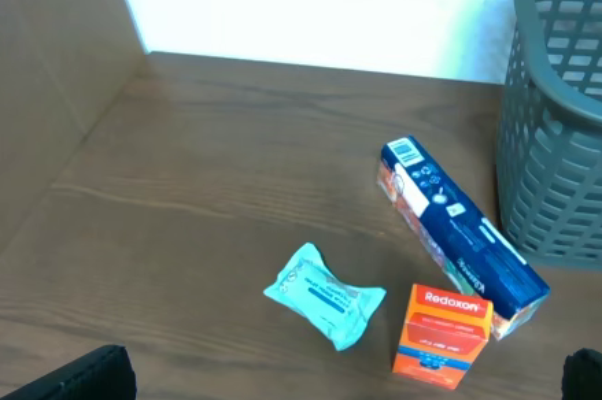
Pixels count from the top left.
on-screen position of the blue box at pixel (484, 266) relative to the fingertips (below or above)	Above.
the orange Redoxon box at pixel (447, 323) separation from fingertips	0.29 m.
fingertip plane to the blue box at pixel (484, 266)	0.33 m.
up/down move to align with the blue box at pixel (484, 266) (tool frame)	0.19 m down.
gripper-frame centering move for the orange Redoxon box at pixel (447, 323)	0.08 m to the right / 0.17 m down.
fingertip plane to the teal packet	0.32 m.
